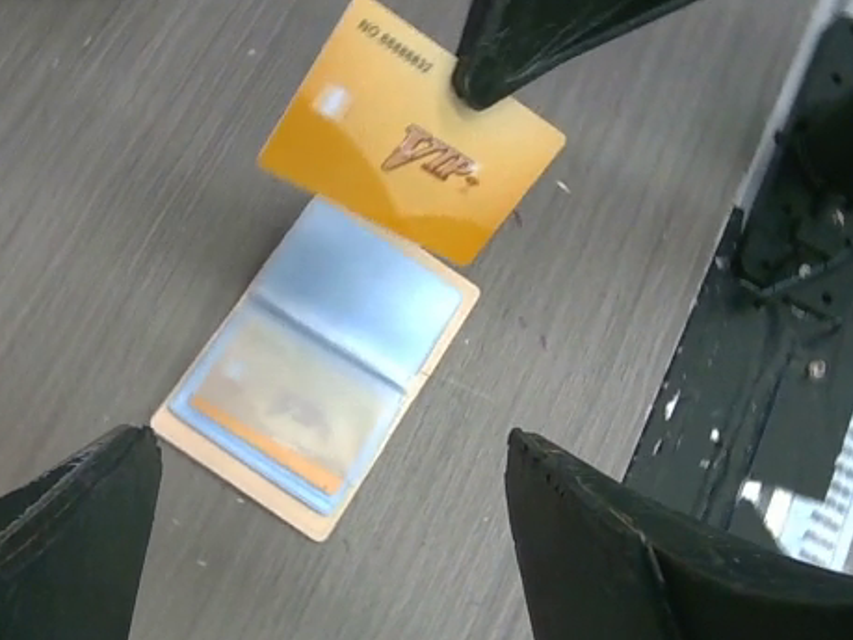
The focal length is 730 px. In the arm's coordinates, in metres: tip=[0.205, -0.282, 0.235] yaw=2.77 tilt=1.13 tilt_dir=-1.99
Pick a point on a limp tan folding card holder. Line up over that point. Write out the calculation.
Limp tan folding card holder: pixel (288, 406)
Going straight down, the gripper lands at: (287, 496)
Error right in the image ≈ 0.000 m
Error up in the image ≈ 0.044 m
Image right, in the arm's axes = (cos(yaw), sin(yaw)) = (cos(2.77), sin(2.77)) = (-0.932, 0.363)
Image up, in the arm's axes = (-sin(yaw), cos(yaw)) = (-0.363, -0.932)
Move = error right × image right + error up × image up = 0.000 × (-0.932, 0.363) + 0.044 × (-0.363, -0.932) = (-0.016, -0.041) m
Target = tip + move = (0.205, -0.282) + (-0.016, -0.041) = (0.189, -0.323) m
Length of the move = √((-0.016)² + (-0.041)²) = 0.044 m
Already lined up (within 0.02 m)? 0.044 ≥ 0.02, so no
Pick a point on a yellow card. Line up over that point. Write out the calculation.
Yellow card: pixel (374, 133)
Going straight down, the gripper lands at: (287, 496)
Error right in the image ≈ 0.017 m
Error up in the image ≈ 0.092 m
Image right, in the arm's axes = (cos(yaw), sin(yaw)) = (cos(2.77), sin(2.77)) = (-0.932, 0.363)
Image up, in the arm's axes = (-sin(yaw), cos(yaw)) = (-0.363, -0.932)
Move = error right × image right + error up × image up = 0.017 × (-0.932, 0.363) + 0.092 × (-0.363, -0.932) = (-0.049, -0.080) m
Target = tip + move = (0.205, -0.282) + (-0.049, -0.080) = (0.156, -0.362) m
Length of the move = √((-0.049)² + (-0.080)²) = 0.094 m
Already lined up (within 0.02 m)? 0.094 ≥ 0.02, so no
